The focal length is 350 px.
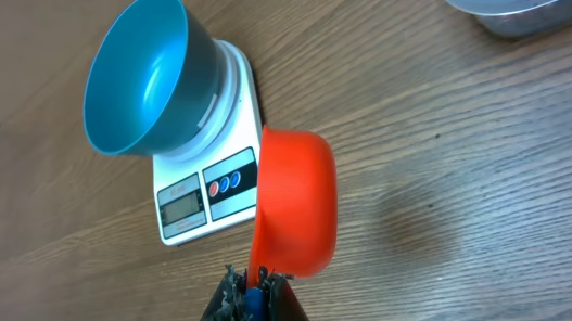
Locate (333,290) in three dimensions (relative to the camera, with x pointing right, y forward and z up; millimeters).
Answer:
(37, 278, -102)

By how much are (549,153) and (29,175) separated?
0.81 m

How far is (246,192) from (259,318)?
25.8cm

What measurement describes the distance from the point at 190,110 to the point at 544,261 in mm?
277

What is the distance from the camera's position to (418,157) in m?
0.27

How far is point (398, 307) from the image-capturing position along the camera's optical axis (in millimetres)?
250

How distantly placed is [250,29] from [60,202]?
0.44m

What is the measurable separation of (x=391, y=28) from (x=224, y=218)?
0.23m

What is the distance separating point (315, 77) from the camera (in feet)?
1.11

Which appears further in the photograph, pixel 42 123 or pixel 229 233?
pixel 42 123

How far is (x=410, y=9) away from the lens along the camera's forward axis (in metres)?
0.30

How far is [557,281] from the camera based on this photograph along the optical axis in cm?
20.9

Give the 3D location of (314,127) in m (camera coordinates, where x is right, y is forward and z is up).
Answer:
(0.025, 0.326, 0.030)

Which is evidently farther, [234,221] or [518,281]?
[234,221]

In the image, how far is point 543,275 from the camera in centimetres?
21.2

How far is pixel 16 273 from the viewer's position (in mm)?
597

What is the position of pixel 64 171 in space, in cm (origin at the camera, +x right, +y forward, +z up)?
(-38.4, 58.7, -2.0)

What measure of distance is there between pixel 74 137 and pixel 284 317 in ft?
2.14

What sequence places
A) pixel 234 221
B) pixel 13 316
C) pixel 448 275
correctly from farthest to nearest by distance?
1. pixel 13 316
2. pixel 234 221
3. pixel 448 275

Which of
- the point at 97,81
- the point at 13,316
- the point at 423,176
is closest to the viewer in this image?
the point at 423,176

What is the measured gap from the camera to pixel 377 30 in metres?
0.31

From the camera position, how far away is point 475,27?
26.8 centimetres

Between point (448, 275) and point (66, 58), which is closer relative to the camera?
point (448, 275)
